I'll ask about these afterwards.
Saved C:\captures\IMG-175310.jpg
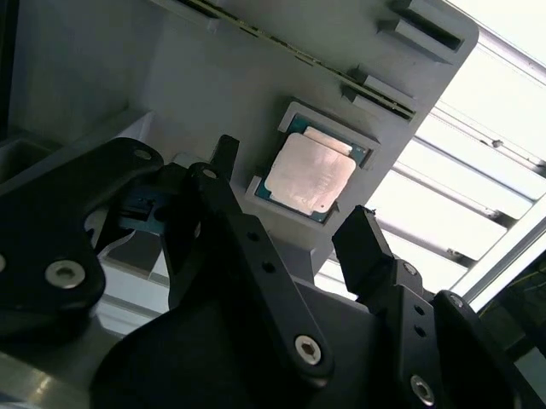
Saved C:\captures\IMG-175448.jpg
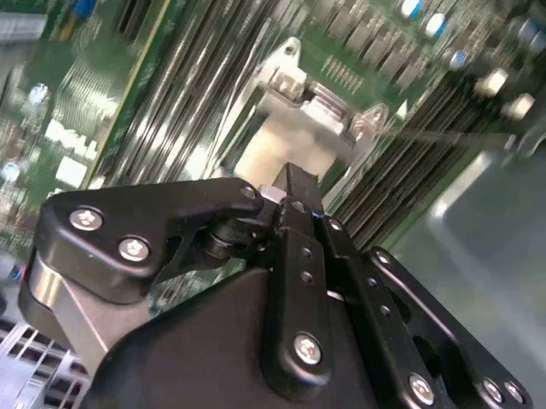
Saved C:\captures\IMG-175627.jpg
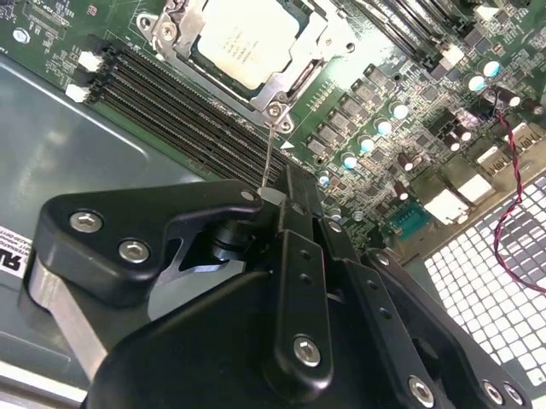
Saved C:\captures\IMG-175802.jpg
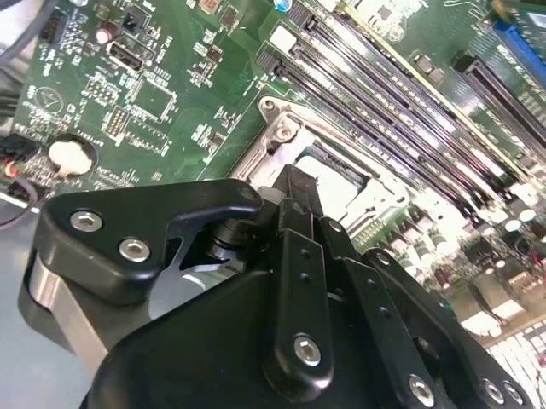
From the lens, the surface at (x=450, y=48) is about 14.7 cm away.
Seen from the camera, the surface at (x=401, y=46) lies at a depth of 14.7 cm.
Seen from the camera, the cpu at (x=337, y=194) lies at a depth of 18.4 cm.
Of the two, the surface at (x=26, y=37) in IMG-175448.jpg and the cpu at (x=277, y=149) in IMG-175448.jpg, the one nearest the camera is the surface at (x=26, y=37) in IMG-175448.jpg.
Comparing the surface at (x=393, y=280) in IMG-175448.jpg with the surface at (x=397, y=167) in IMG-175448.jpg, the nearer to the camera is the surface at (x=393, y=280) in IMG-175448.jpg.
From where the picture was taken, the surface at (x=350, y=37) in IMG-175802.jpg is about 14.2 cm away.
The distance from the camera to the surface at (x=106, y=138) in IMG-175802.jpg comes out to 16.9 cm.
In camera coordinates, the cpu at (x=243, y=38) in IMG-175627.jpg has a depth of 17.3 cm.
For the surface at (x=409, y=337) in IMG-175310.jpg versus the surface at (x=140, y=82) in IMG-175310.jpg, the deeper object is the surface at (x=140, y=82) in IMG-175310.jpg.
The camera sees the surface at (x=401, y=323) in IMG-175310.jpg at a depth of 8.2 cm.
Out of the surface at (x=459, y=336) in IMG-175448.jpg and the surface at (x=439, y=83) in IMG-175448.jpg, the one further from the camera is the surface at (x=439, y=83) in IMG-175448.jpg.
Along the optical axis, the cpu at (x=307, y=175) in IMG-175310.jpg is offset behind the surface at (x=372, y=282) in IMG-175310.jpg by 6.8 cm.
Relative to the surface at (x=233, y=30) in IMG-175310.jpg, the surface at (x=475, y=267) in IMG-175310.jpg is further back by 7.8 cm.
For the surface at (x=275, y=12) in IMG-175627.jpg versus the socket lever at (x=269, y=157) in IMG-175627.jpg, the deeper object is the socket lever at (x=269, y=157) in IMG-175627.jpg.
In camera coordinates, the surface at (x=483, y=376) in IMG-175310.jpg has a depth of 8.6 cm.
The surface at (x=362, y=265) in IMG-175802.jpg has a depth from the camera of 10.1 cm.
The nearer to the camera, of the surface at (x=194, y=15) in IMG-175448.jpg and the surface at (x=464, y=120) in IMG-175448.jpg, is the surface at (x=194, y=15) in IMG-175448.jpg.
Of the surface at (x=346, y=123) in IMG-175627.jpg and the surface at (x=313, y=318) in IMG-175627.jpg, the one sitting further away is the surface at (x=346, y=123) in IMG-175627.jpg.
